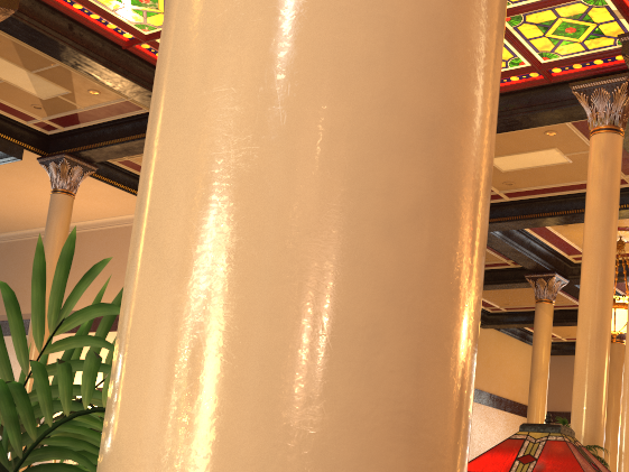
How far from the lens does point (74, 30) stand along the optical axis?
1139 centimetres

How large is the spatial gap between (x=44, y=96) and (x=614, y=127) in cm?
759

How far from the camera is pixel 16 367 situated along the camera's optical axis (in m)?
20.3

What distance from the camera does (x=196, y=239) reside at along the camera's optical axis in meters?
0.83

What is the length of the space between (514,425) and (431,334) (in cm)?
2595

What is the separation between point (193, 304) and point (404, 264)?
7.1 inches

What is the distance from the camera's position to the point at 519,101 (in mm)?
11888

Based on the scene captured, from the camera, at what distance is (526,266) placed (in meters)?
18.4

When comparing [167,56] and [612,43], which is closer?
[167,56]

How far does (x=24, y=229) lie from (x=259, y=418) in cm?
2138

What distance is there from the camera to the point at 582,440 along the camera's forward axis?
9.77 m

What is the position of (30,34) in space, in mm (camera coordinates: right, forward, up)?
(-3158, 11159, 2205)

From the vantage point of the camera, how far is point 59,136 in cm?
1494

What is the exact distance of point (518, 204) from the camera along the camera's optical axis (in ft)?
51.8

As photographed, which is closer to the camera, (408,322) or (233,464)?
(233,464)

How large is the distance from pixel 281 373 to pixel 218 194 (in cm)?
17

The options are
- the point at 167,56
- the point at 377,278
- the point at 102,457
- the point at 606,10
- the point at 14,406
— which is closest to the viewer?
the point at 377,278

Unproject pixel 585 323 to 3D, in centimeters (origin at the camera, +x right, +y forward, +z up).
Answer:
(287, 1013, -92)

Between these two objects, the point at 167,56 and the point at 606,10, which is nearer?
the point at 167,56

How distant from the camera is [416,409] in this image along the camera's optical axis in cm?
80

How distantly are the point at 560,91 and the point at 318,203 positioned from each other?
36.9 feet

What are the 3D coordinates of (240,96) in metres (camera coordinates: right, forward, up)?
(-0.06, 0.85, 0.12)

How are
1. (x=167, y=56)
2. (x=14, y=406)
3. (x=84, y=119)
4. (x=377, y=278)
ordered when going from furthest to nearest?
(x=84, y=119) > (x=14, y=406) > (x=167, y=56) > (x=377, y=278)
